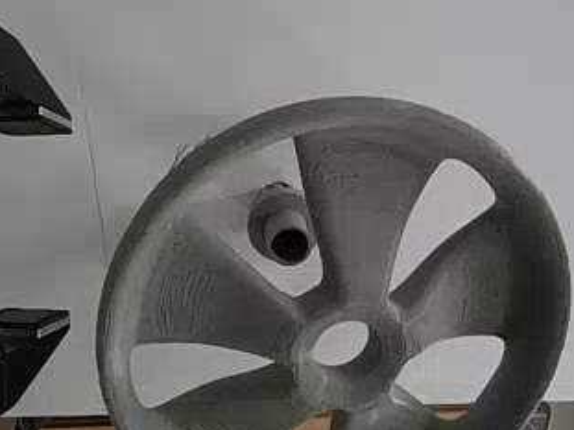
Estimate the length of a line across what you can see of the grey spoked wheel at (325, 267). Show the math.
Actual span: about 26.2 cm
Endpoints: (111, 267), (567, 267)
Span in pixels = 567 - 111 = 456 px
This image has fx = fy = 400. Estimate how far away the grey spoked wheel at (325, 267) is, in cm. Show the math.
Depth = focal length * actual span / span in pixels = 400 * 26.2 / 456 = 23.0 cm
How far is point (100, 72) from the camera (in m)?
0.39
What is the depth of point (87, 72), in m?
0.39
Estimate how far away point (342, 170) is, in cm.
22.3
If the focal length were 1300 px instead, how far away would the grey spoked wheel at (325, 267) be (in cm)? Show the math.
Depth = focal length * actual span / span in pixels = 1300 * 26.2 / 456 = 74.7 cm
